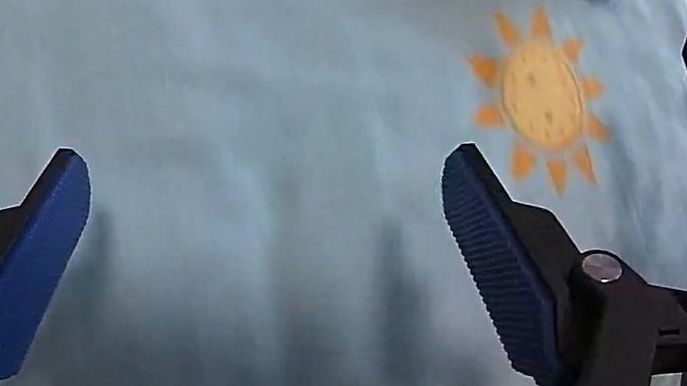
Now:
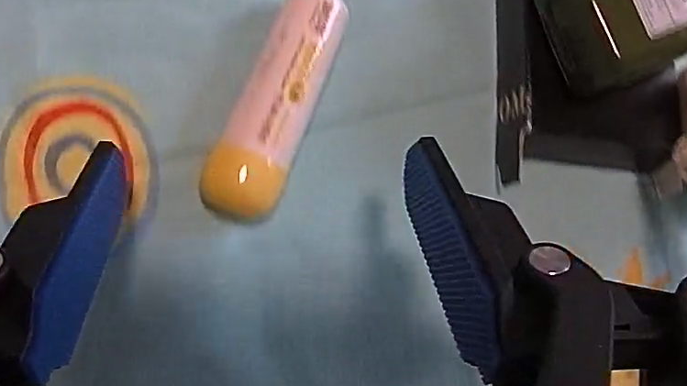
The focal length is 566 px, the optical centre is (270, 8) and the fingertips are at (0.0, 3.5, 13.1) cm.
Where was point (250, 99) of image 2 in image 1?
out of view
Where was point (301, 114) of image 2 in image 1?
out of view
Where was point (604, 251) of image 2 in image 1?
[507, 1]
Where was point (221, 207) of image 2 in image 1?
out of view
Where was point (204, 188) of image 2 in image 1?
out of view
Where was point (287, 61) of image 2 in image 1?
out of view
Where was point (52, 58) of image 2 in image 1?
out of view
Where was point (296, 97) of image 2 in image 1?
out of view
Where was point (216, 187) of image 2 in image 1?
out of view
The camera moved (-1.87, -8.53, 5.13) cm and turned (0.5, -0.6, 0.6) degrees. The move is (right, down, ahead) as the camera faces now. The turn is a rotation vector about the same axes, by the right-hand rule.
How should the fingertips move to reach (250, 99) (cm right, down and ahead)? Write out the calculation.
In image 1: out of view, so can't triangulate
Estimated depth ≈ 14.5 cm
Right of the camera = (x - centre x) × depth / focal length = (250 - 270) × 14.5 / 566 = -0.5 cm
Down from the camera = (y - centre y) × depth / focal length = (99 - 8) × 14.5 / 566 = 2.3 cm
From the fingertips = (right, down, depth) - fingertips = (-0.5, 2.3, 14.5) - (0.0, 3.5, 13.1) = (-0.5, -1.2, 1.4) cm
Would closing now pinch that exact spot? no
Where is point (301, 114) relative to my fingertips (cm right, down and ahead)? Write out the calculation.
In image 1: out of view, so can't triangulate
Estimated depth ≈ 14.5 cm
Right of the camera = (x - centre x) × depth / focal length = (301 - 270) × 14.5 / 566 = 0.8 cm
Down from the camera = (y - centre y) × depth / focal length = (114 - 8) × 14.5 / 566 = 2.7 cm
From the fingertips = (right, down, depth) - fingertips = (0.8, 2.7, 14.5) - (0.0, 3.5, 13.1) = (0.8, -0.8, 1.4) cm
Would closing now pinch that exact spot? no
